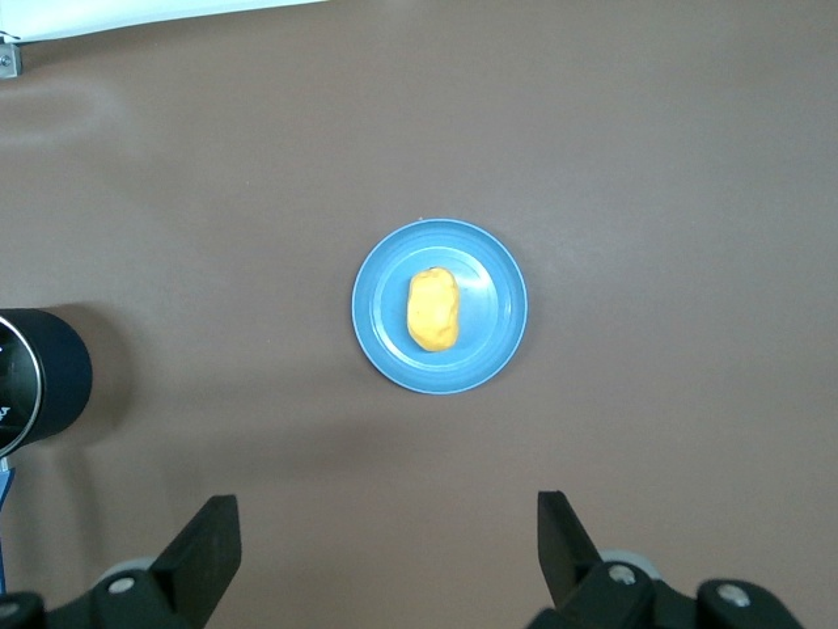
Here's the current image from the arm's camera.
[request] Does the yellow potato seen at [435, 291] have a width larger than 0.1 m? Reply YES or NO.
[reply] NO
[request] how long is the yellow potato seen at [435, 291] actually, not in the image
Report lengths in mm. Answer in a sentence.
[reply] Taking its longest dimension, the yellow potato seen at [435, 291] measures about 90 mm.
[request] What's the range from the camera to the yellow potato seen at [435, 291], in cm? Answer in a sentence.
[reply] The yellow potato seen at [435, 291] lies at roughly 54.3 cm from the camera.
